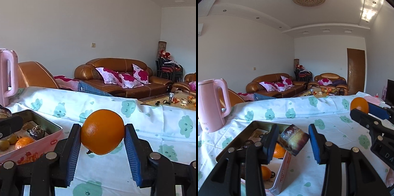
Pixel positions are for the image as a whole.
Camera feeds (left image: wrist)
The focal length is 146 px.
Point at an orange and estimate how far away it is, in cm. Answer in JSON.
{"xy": [102, 132], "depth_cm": 10.4}
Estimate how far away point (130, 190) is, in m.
0.19
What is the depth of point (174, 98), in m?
1.73
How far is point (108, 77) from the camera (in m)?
2.35
